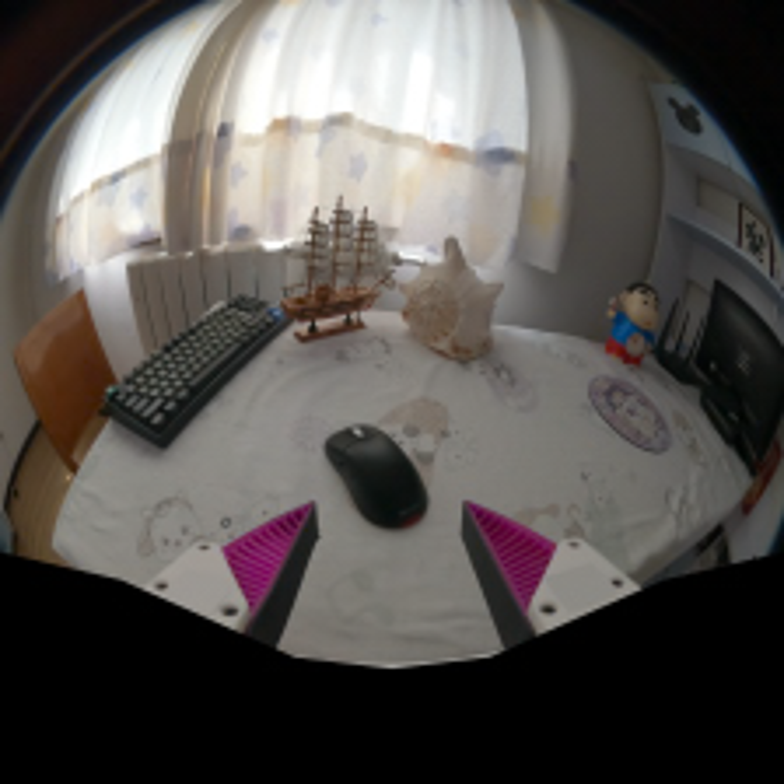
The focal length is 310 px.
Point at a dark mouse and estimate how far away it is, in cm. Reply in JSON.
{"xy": [386, 484], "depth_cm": 26.0}
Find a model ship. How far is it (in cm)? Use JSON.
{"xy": [348, 267], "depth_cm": 46.3}
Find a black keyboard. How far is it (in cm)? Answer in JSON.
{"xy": [169, 386], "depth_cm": 30.3}
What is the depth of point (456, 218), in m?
0.65
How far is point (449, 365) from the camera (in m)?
0.49
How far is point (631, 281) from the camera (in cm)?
79.3
